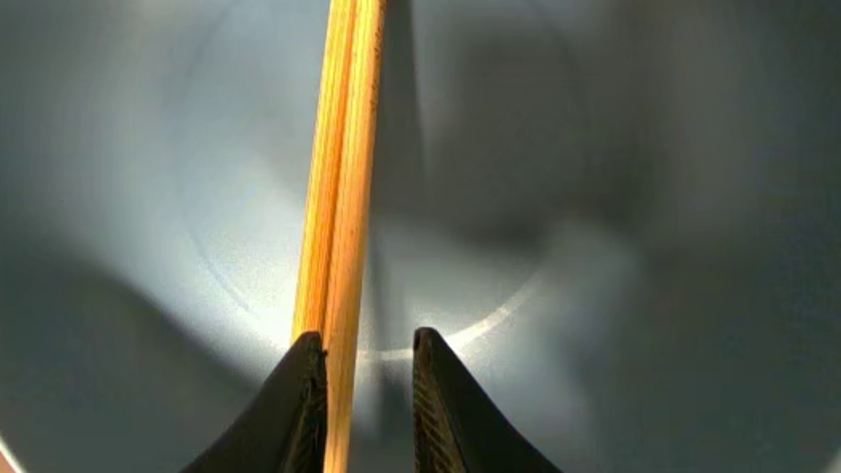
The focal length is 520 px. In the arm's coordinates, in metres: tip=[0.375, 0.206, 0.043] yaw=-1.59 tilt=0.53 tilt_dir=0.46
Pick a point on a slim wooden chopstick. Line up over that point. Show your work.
Slim wooden chopstick: at (327, 297)
Spot straight below the gripper: (403, 317)
Error right in the image: about -0.008 m
Error up in the image: about 0.012 m
Image right, in the arm's axes = (cos(yaw), sin(yaw)) = (cos(-1.59), sin(-1.59)) = (-0.019, -1.000)
Image up, in the arm's axes = (-sin(yaw), cos(yaw)) = (1.000, -0.019)
Move = error right * image right + error up * image up = -0.008 * (-0.019, -1.000) + 0.012 * (1.000, -0.019) = (0.012, 0.008) m
New position = tip + move = (0.375, 0.206) + (0.012, 0.008) = (0.387, 0.214) m
Distance to move = sqrt(0.012^2 + 0.008^2) = 0.014 m
Lined up before moving (within 0.02 m)? 0.014 < 0.02, so yes
